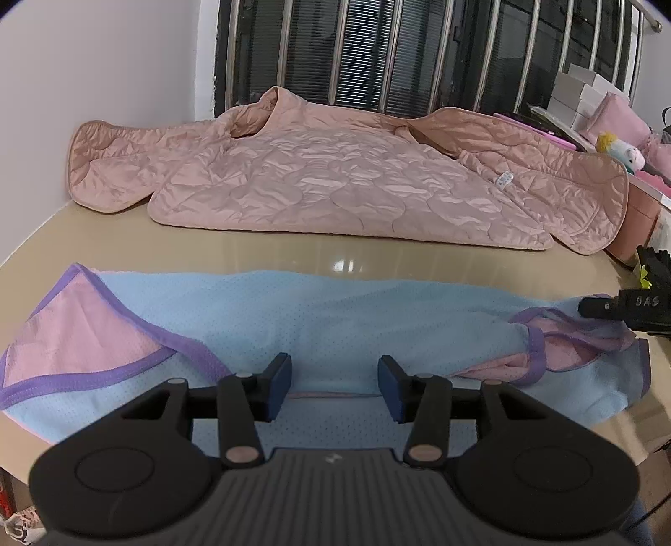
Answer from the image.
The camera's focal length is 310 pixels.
Q: How distant is point 437,28 from point 533,72?
[1] 31.2 cm
[2] 52.2 cm
A: [1] 31.2 cm
Q: Estimate how far from the lens point 186,40 is.
[1] 26.0 cm
[2] 116.5 cm
[3] 246.6 cm
[4] 55.1 cm
A: [4] 55.1 cm
Q: What depth does the camera see point 441,196 at?
[1] 63.1 cm
[2] 40.3 cm
A: [2] 40.3 cm
Q: What is the depth value of point 88,312?
[1] 18.1 cm
[2] 4.5 cm
[3] 9.0 cm
[4] 2.2 cm
A: [1] 18.1 cm
Q: Point 438,443 vs point 437,28: is the first one farther from the camera?
[1] Yes
[2] No
A: [2] No
Q: which of point 393,221 and point 533,72 does the camera see from farther away
[1] point 393,221
[2] point 533,72
A: [2] point 533,72
Q: How far apart, point to point, are point 186,40 and point 441,196?
[1] 152.3 cm
[2] 52.6 cm
[3] 75.0 cm
[4] 106.9 cm
A: [3] 75.0 cm
